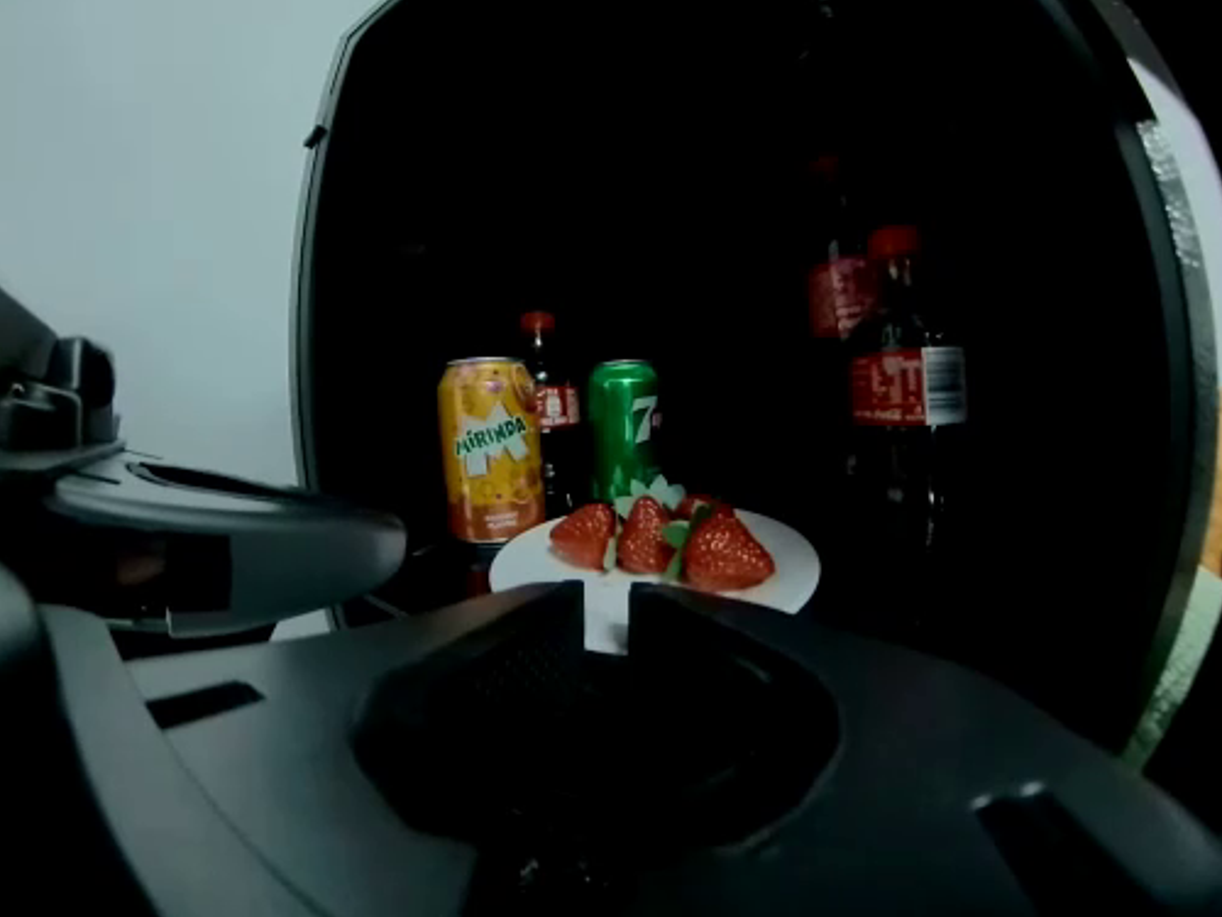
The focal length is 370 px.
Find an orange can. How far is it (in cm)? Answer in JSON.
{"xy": [487, 448], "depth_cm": 20.3}
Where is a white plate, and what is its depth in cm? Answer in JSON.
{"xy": [778, 580], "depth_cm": 13.2}
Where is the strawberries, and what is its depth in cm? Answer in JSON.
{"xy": [663, 544], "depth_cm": 15.3}
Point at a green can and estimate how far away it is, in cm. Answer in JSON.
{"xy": [621, 434], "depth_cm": 27.4}
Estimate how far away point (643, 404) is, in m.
0.27
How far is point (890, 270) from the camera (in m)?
0.14
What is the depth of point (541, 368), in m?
0.28
